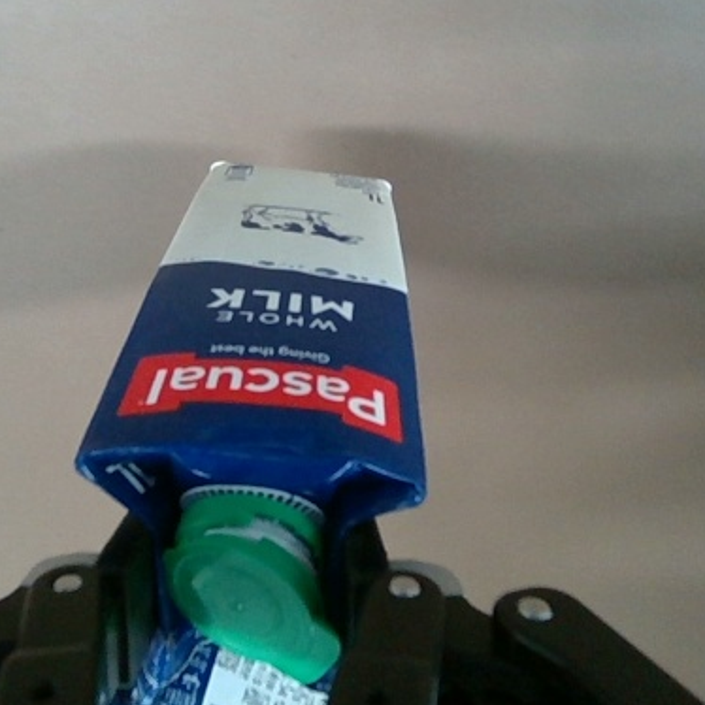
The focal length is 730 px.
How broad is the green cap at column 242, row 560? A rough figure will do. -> about 27 millimeters
